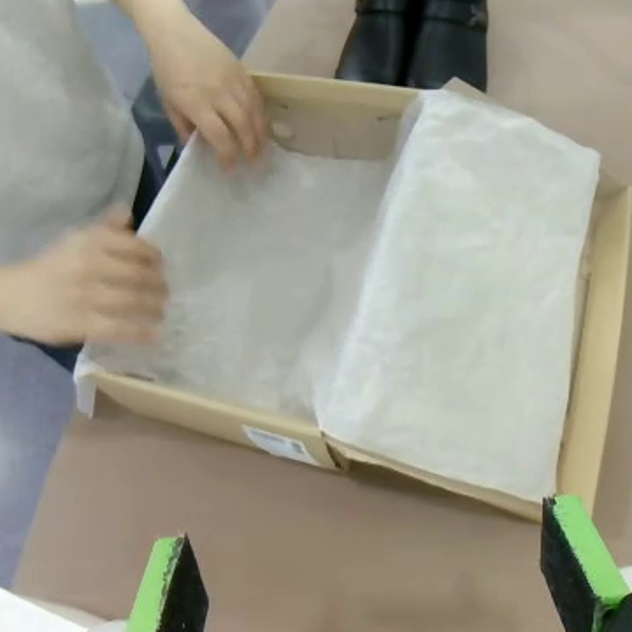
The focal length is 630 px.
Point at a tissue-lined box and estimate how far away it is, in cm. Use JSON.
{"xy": [399, 288], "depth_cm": 49.5}
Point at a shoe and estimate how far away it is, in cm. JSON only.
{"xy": [450, 50], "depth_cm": 65.3}
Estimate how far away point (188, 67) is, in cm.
54.8
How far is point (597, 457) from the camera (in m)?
0.49
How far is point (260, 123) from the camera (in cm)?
58.0
